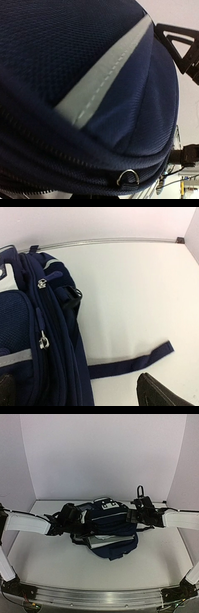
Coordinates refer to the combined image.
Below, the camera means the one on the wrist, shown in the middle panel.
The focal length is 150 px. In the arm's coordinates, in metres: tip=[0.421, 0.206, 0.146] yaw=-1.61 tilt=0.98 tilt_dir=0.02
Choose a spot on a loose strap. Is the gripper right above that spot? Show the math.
Loose strap: pixel (132, 362)
Going straight down, the gripper lands at: (88, 383)
Gap right in the image ≈ 0.077 m
Gap up in the image ≈ 0.030 m
Image right, in the arm's axes = (cos(yaw), sin(yaw)) = (cos(-1.61), sin(-1.61)) = (-0.039, -0.999)
Image up, in the arm's axes = (-sin(yaw), cos(yaw)) = (0.999, -0.039)
Move = gap right · image right + gap up · image up = 0.077 · (-0.039, -0.999) + 0.030 · (0.999, -0.039) = (0.027, -0.078) m
New position = tip + move = (0.421, 0.206) + (0.027, -0.078) = (0.448, 0.128) m
Distance to move = √(0.027² + (-0.078)²) = 0.083 m
Lined up (within 0.02 m)? 0.083 ≥ 0.02, so no
